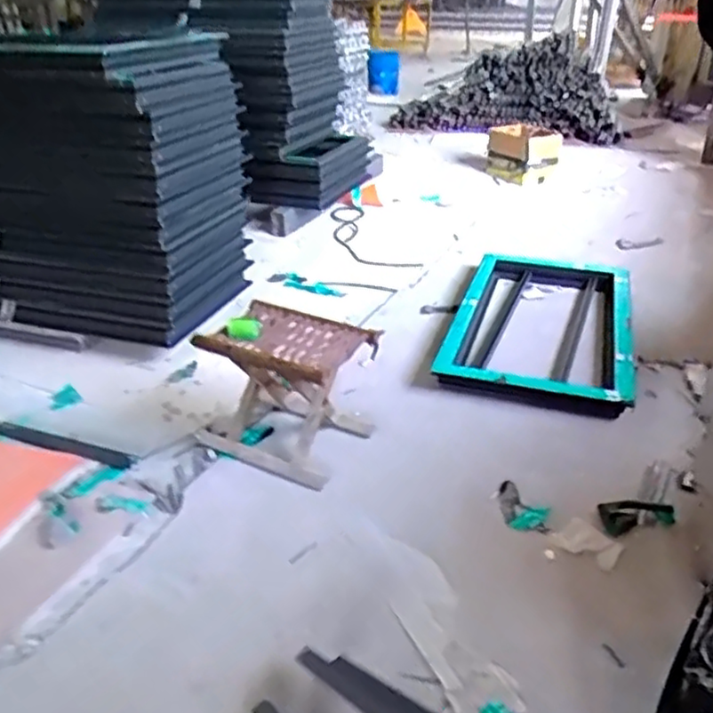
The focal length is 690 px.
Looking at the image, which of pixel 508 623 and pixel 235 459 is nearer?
pixel 508 623

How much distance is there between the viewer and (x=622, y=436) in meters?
1.63

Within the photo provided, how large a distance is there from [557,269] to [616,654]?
60.27 inches

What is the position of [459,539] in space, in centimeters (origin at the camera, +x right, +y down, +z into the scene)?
(20.1, 35.7, 134.4)

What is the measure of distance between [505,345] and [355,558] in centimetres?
92.2

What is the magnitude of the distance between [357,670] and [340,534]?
0.32 meters

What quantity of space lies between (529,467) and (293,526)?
57.7cm

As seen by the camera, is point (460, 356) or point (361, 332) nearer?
point (361, 332)

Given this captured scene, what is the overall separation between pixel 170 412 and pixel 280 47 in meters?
1.51

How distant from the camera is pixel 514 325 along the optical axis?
6.838ft

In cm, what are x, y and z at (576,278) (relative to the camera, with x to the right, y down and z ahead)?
(74.5, -26.3, 232.8)

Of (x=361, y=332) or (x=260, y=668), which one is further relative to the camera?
(x=361, y=332)

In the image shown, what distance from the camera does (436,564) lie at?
4.160ft

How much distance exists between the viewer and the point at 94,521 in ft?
4.38

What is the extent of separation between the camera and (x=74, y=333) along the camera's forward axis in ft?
6.23

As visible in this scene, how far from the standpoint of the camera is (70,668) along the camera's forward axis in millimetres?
1047

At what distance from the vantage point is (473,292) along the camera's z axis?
7.071 feet

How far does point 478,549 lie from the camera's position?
1.31 meters

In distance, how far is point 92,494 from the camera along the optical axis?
1.39m

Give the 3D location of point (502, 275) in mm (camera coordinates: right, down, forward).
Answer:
(502, -279, 2360)

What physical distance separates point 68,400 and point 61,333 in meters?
0.25

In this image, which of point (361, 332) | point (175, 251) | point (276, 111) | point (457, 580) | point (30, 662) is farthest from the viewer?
point (276, 111)

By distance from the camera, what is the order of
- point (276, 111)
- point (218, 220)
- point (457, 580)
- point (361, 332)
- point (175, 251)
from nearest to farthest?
point (457, 580) < point (361, 332) < point (175, 251) < point (218, 220) < point (276, 111)
